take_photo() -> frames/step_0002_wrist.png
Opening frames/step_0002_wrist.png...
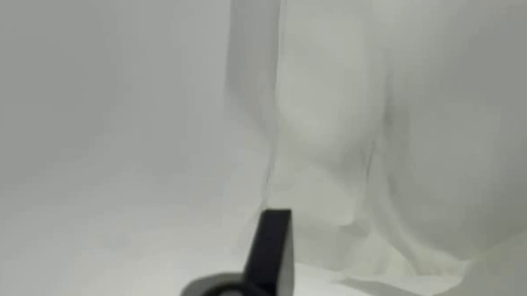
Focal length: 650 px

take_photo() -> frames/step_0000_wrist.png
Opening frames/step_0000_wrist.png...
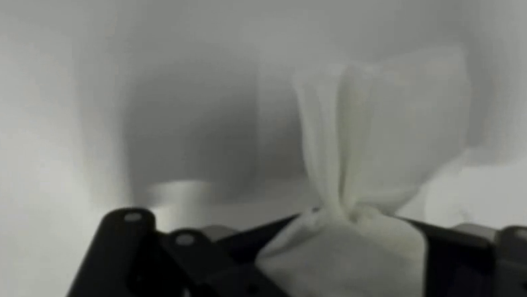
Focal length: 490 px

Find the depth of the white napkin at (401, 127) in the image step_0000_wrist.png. 0.151 m
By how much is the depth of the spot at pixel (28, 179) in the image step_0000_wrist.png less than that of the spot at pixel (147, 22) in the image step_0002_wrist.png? 0.094 m
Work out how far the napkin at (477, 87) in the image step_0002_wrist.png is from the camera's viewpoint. 0.248 m
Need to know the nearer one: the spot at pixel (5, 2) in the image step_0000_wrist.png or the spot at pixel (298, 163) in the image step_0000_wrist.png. the spot at pixel (5, 2) in the image step_0000_wrist.png
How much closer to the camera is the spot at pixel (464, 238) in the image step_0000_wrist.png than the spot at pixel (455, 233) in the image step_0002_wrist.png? 0.143 m
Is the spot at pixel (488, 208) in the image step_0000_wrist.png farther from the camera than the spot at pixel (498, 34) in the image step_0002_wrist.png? no
